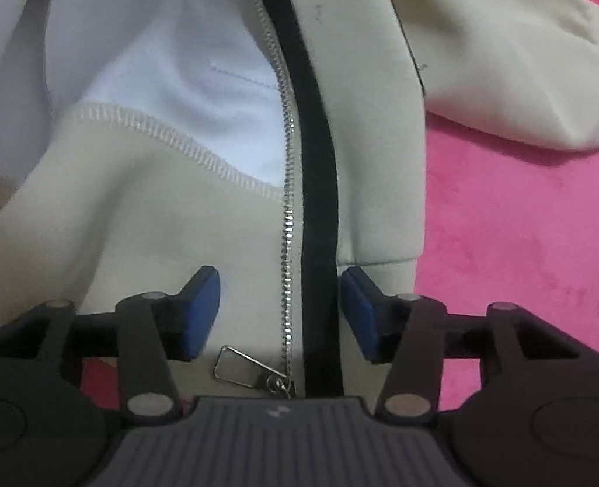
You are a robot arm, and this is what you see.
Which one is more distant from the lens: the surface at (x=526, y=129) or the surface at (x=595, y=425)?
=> the surface at (x=526, y=129)
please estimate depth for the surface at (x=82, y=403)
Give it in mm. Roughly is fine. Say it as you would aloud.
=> fifty-six millimetres
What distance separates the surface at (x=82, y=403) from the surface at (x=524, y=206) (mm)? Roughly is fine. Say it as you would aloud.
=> two hundred fourteen millimetres
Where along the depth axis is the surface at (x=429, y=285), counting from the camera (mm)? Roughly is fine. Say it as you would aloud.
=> one hundred eighty-seven millimetres
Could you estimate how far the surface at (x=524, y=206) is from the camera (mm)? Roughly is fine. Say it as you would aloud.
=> two hundred four millimetres
